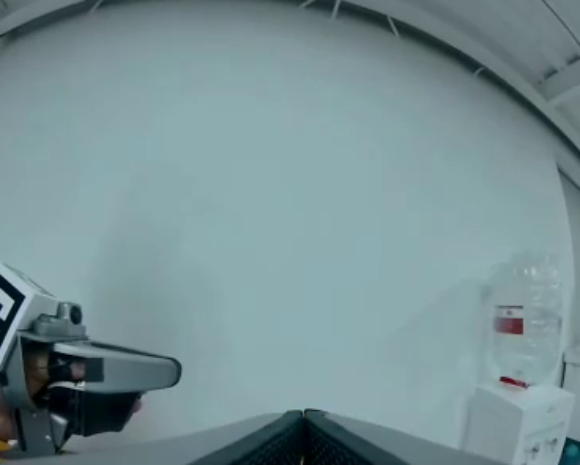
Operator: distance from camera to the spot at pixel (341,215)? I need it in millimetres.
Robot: 844
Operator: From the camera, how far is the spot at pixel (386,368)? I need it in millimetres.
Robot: 721
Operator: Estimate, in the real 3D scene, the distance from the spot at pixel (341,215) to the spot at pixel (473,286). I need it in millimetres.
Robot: 705
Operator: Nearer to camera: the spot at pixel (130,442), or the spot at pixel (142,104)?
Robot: spot at pixel (130,442)
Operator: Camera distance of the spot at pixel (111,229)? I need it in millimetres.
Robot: 696
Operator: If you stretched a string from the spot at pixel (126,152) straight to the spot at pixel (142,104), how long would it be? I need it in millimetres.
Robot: 216
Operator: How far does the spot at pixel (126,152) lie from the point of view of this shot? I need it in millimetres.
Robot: 774
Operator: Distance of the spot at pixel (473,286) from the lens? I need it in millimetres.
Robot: 885
